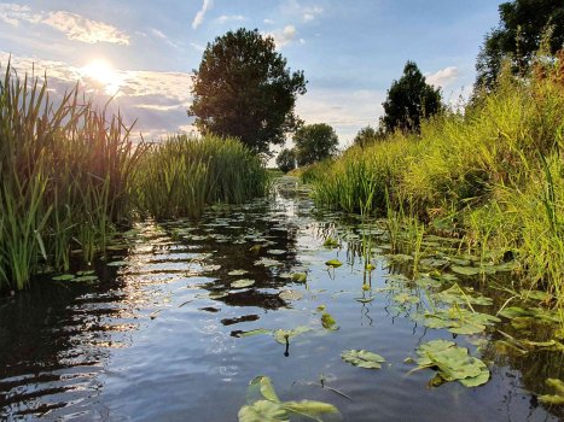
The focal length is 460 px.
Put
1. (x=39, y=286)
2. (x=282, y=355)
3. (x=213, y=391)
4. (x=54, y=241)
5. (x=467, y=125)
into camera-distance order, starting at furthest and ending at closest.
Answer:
(x=467, y=125) > (x=54, y=241) > (x=39, y=286) > (x=282, y=355) > (x=213, y=391)

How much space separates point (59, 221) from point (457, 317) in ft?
12.8

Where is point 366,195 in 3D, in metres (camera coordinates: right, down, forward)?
(1.79, -0.32, 9.80)

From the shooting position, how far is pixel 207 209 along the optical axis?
10.6m

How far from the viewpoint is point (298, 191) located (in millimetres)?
22165

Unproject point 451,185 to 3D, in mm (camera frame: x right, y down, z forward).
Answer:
(2401, -369, 6588)

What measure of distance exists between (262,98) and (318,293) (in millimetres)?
34910

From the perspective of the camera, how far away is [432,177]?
699 cm

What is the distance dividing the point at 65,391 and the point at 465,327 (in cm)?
238

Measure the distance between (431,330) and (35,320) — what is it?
8.89ft

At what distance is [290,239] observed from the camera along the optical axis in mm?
6911

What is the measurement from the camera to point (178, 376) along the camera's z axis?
2.40m

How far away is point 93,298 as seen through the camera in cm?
376

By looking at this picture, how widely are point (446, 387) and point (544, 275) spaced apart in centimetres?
233

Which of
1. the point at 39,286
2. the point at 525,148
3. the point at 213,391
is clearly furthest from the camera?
the point at 525,148

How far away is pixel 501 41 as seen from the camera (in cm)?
2822

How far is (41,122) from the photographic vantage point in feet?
14.3

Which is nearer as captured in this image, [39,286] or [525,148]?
[39,286]

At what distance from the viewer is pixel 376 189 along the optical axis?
9791 mm

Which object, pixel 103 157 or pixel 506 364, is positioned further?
pixel 103 157

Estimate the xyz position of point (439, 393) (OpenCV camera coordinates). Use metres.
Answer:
(0.75, 0.88, 2.21)

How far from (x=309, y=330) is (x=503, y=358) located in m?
1.14

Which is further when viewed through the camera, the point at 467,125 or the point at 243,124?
the point at 243,124
